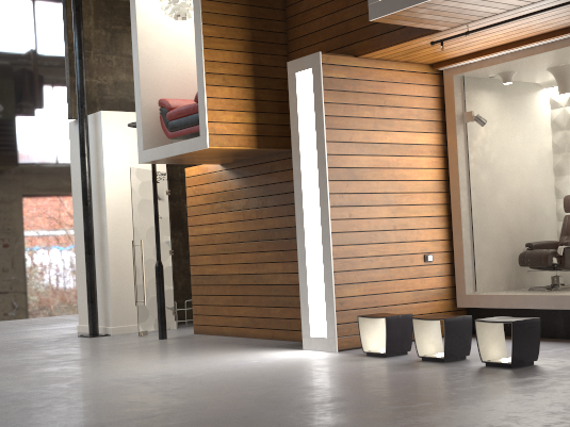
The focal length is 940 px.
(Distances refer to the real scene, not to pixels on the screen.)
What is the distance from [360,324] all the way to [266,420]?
134 inches

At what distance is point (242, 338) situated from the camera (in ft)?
38.7

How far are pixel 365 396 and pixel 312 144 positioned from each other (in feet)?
12.4

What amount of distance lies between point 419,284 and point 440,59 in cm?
248

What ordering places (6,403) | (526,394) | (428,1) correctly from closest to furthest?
1. (526,394)
2. (6,403)
3. (428,1)

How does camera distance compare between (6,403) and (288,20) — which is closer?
(6,403)

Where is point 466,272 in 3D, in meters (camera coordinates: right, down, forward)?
(2.02, 0.65, 10.54)

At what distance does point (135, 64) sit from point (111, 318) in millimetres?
3846

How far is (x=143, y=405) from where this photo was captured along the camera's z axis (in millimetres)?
6787

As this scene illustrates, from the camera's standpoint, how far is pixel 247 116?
10577 millimetres

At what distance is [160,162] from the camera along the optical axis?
11.5 metres

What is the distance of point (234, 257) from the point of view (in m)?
12.0

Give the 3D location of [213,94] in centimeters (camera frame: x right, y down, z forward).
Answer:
(-78, -130, 1033)

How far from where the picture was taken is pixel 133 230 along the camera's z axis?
12717 millimetres

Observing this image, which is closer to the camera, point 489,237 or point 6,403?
point 6,403

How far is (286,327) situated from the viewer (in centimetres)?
1111

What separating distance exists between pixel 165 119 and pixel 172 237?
3887 millimetres

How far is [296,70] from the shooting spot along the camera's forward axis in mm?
10042

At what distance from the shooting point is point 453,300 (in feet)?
34.9

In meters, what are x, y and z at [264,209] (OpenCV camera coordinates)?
(-0.25, -0.05, 11.40)

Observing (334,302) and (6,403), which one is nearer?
(6,403)

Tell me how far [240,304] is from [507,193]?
11.6 ft

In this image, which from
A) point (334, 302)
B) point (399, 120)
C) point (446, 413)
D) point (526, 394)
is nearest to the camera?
point (446, 413)
